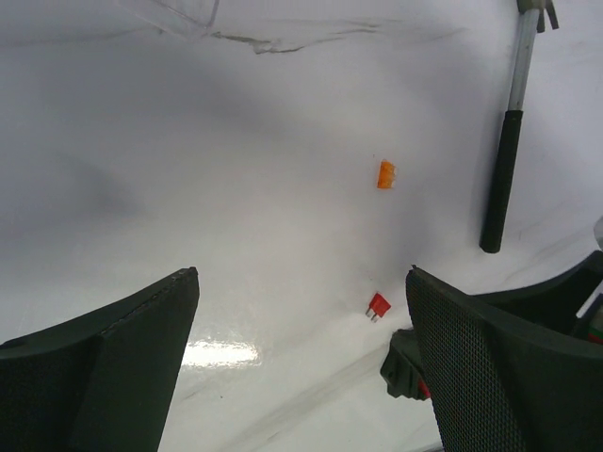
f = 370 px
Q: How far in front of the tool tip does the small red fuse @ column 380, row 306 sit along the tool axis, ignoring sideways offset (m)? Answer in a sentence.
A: Measured along the approach axis, the fingertips are short of the small red fuse @ column 380, row 306 by 0.055 m.
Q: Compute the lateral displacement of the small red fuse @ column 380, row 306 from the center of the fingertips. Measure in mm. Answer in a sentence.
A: The side-to-side move that centers the gripper on the small red fuse @ column 380, row 306 is 68 mm to the right.
